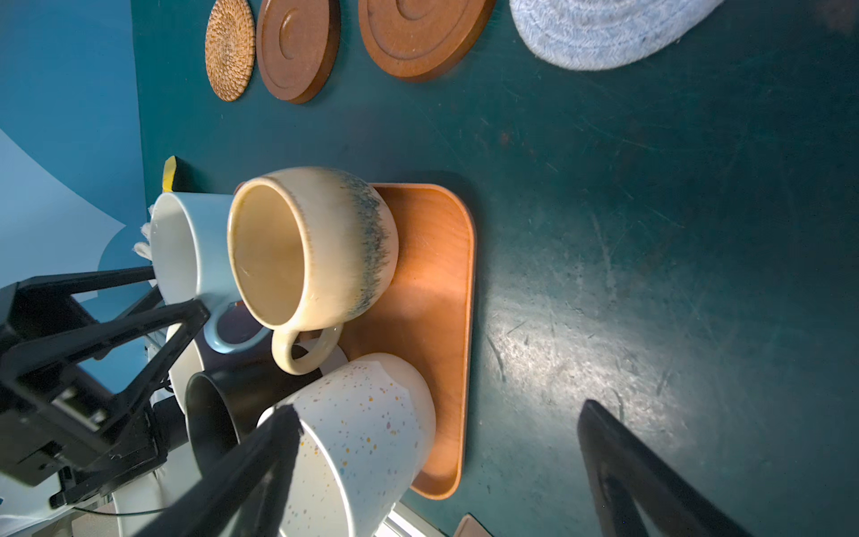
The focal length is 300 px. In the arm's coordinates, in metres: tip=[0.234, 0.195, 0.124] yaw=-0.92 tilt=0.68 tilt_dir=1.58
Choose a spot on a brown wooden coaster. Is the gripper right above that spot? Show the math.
Brown wooden coaster: pixel (418, 36)
Going straight down, the gripper lands at: (526, 319)
Error right in the picture ≈ -0.073 m
Error up in the picture ≈ 0.175 m
Picture right, in the arm's axes = (cos(yaw), sin(yaw)) = (cos(-0.92), sin(-0.92)) = (0.606, -0.796)
Picture up, in the arm's axes = (-sin(yaw), cos(yaw)) = (0.796, 0.606)
Move = error right × picture right + error up × picture up = -0.073 × (0.606, -0.796) + 0.175 × (0.796, 0.606) = (0.095, 0.164) m
Goal = tip + move = (0.234, 0.195) + (0.095, 0.164) = (0.329, 0.359) m
Distance to move = √(0.095² + 0.164²) = 0.190 m
Lined up (within 0.02 m)? 0.190 ≥ 0.02, so no
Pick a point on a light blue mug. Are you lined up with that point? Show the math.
Light blue mug: pixel (189, 217)
Going straight down, the gripper lands at: (526, 319)
Error right in the picture ≈ -0.186 m
Error up in the picture ≈ 0.061 m
Picture right, in the arm's axes = (cos(yaw), sin(yaw)) = (cos(-0.92), sin(-0.92)) = (0.606, -0.796)
Picture up, in the arm's axes = (-sin(yaw), cos(yaw)) = (0.796, 0.606)
Move = error right × picture right + error up × picture up = -0.186 × (0.606, -0.796) + 0.061 × (0.796, 0.606) = (-0.064, 0.185) m
Goal = tip + move = (0.234, 0.195) + (-0.064, 0.185) = (0.170, 0.380) m
Distance to move = √((-0.064)² + 0.185²) = 0.196 m
Lined up (within 0.02 m)? 0.196 ≥ 0.02, so no
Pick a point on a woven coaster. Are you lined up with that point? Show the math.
Woven coaster: pixel (231, 41)
Going straight down, the gripper lands at: (526, 319)
Error right in the picture ≈ -0.328 m
Error up in the picture ≈ 0.246 m
Picture right, in the arm's axes = (cos(yaw), sin(yaw)) = (cos(-0.92), sin(-0.92)) = (0.606, -0.796)
Picture up, in the arm's axes = (-sin(yaw), cos(yaw)) = (0.796, 0.606)
Move = error right × picture right + error up × picture up = -0.328 × (0.606, -0.796) + 0.246 × (0.796, 0.606) = (-0.003, 0.410) m
Goal = tip + move = (0.234, 0.195) + (-0.003, 0.410) = (0.231, 0.605) m
Distance to move = √((-0.003)² + 0.410²) = 0.410 m
Lined up (within 0.02 m)? 0.410 ≥ 0.02, so no
